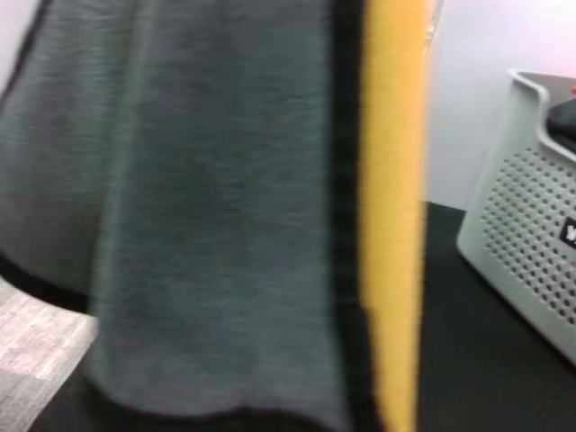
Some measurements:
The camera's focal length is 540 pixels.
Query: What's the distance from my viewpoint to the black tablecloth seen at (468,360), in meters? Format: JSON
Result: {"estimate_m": 0.416}
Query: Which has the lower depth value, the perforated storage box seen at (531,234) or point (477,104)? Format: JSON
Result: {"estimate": "perforated storage box seen at (531,234)"}
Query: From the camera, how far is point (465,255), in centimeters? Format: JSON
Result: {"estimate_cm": 55.0}
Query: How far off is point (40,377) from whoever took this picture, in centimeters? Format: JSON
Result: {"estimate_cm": 116.6}
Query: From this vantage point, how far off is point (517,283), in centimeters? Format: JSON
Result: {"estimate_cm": 48.2}
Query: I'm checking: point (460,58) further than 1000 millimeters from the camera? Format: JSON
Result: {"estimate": false}
